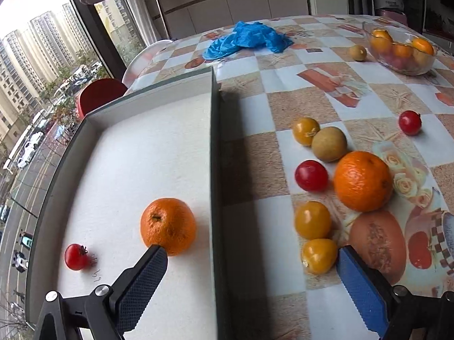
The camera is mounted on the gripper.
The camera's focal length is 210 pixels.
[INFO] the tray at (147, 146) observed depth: 20.0 centimetres
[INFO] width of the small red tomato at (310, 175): 2.2 centimetres
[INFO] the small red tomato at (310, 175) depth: 12.8 centimetres
